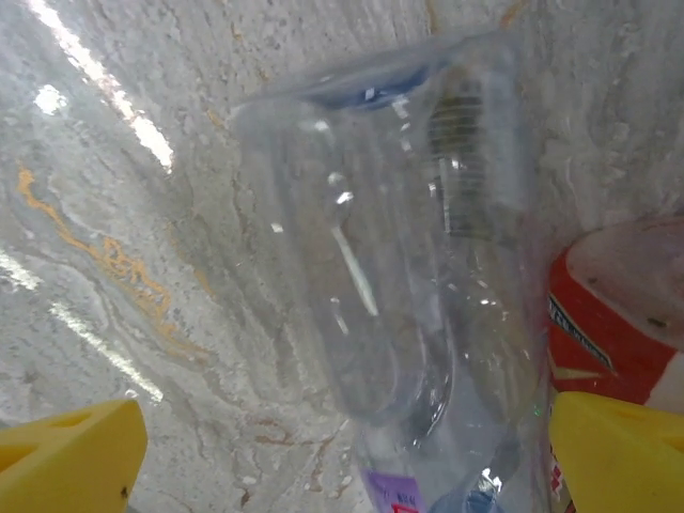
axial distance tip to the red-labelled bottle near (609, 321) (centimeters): 1.1
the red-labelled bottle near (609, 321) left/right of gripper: right
